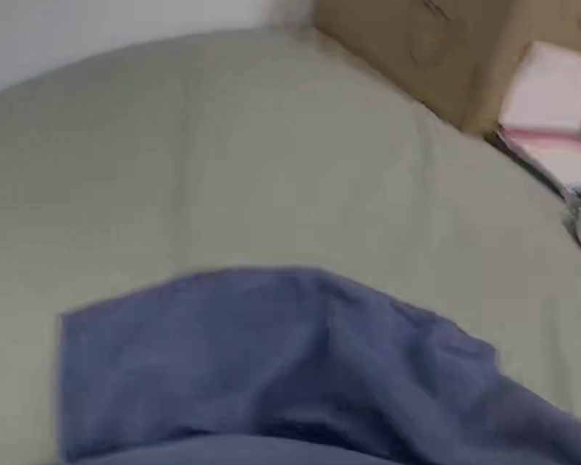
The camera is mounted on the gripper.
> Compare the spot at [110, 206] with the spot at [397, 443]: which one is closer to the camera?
The spot at [397, 443].
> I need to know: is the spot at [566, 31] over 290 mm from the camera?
Yes.
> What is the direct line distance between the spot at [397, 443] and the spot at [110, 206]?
357 mm.
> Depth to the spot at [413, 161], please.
488 mm.
